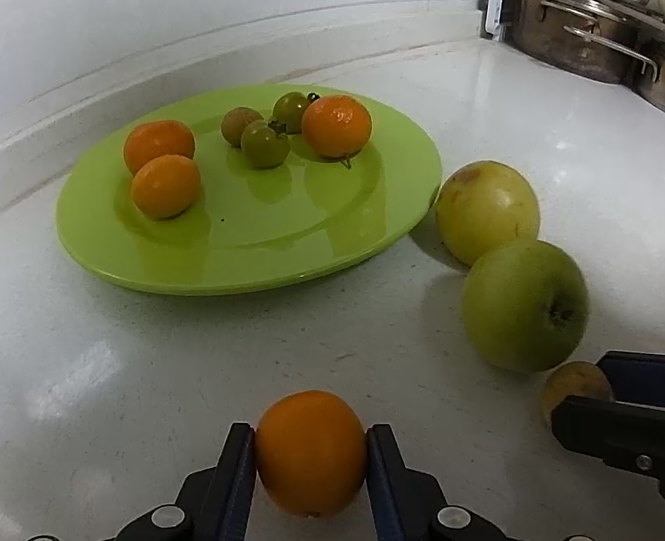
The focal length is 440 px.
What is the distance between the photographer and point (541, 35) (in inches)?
19.57

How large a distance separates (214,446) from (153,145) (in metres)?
0.171

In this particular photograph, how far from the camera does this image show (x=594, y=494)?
12.0 cm

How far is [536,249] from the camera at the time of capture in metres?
0.140

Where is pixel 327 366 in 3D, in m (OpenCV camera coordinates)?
(-0.002, 0.036, 0.162)

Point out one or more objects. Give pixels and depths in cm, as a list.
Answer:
- green plate [245,271]: 17.3 cm
- orange [312,455]: 10.1 cm

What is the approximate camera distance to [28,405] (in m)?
0.143

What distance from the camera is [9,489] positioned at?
115 millimetres

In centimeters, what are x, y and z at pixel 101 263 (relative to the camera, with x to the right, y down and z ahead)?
(-10.3, -0.6, 17.5)

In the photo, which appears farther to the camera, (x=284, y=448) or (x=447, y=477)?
(x=447, y=477)

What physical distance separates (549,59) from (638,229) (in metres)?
0.401

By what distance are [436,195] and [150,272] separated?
0.464 ft

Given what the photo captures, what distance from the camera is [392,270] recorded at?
0.657 feet

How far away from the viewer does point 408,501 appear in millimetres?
81

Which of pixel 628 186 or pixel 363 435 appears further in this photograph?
pixel 628 186

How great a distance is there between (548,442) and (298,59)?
0.384 meters

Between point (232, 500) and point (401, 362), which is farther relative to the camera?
point (401, 362)

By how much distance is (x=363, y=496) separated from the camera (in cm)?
12.4
